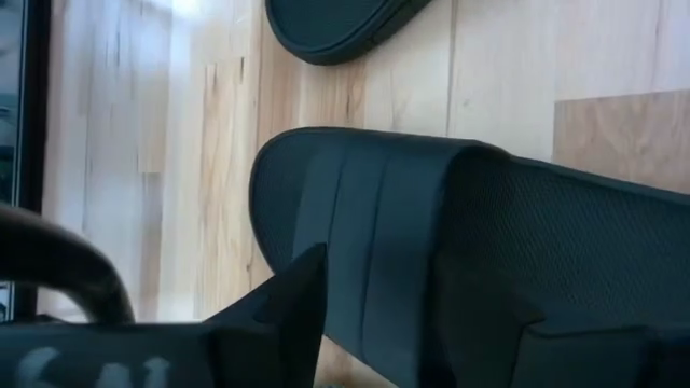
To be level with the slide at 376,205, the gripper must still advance 13 mm.
